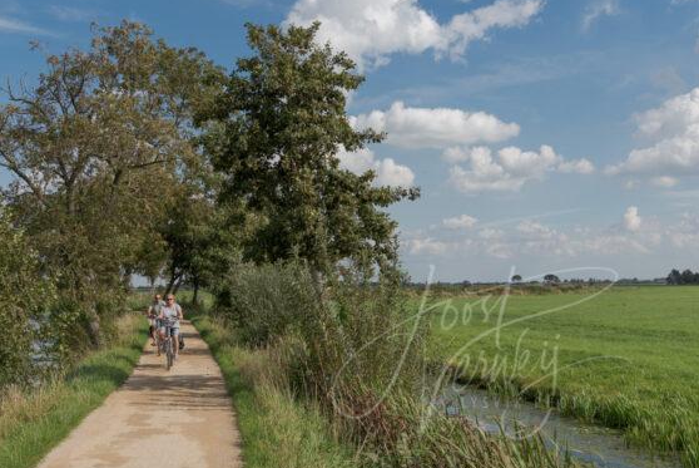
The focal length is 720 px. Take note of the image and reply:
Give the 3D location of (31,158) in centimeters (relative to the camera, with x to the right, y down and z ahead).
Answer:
(-1176, -279, 2595)

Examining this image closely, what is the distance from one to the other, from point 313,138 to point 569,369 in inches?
416

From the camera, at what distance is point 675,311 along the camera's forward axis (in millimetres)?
51116

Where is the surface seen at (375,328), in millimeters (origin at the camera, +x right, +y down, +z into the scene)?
(412, 1540, 11876)

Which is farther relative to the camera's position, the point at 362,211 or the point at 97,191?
the point at 97,191

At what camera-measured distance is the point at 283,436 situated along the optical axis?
31.6ft

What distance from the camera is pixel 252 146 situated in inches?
668

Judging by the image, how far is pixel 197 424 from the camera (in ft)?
40.3

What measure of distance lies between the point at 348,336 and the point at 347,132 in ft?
22.5

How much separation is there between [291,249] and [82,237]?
11.7 meters

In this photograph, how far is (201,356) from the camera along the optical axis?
24.7 meters

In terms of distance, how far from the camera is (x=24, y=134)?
25794 millimetres

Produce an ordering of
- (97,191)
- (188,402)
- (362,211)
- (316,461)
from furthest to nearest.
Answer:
(97,191)
(362,211)
(188,402)
(316,461)

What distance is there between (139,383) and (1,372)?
3.68 metres

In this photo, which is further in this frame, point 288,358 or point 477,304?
point 288,358

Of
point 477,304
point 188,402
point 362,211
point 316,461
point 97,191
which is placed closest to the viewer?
point 316,461

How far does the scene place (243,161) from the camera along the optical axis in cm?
1713

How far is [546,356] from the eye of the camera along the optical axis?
2499cm

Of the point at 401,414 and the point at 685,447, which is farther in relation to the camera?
the point at 685,447

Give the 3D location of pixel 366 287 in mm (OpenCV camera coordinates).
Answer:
(294, 966, 12996)

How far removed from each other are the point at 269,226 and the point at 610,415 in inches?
335

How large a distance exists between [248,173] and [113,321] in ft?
54.6

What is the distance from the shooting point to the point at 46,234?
24280 millimetres
